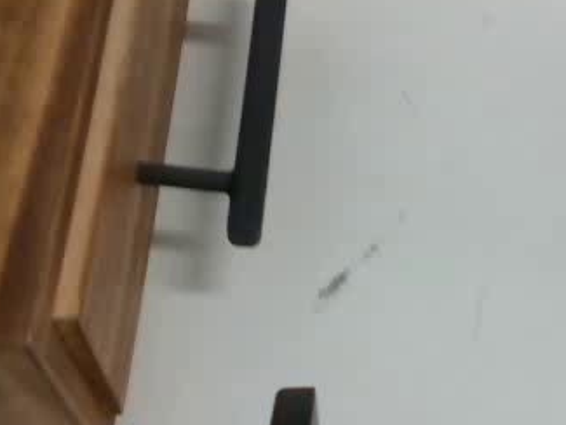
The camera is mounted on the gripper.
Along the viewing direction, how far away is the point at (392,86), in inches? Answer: ~21.9 inches.
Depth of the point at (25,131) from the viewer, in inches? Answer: ~15.1 inches.
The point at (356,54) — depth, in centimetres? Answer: ~56.6 centimetres.
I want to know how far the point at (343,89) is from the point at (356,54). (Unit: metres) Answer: ~0.024 metres.
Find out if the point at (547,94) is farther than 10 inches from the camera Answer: Yes.
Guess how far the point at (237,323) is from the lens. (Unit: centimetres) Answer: ~49.0 centimetres.
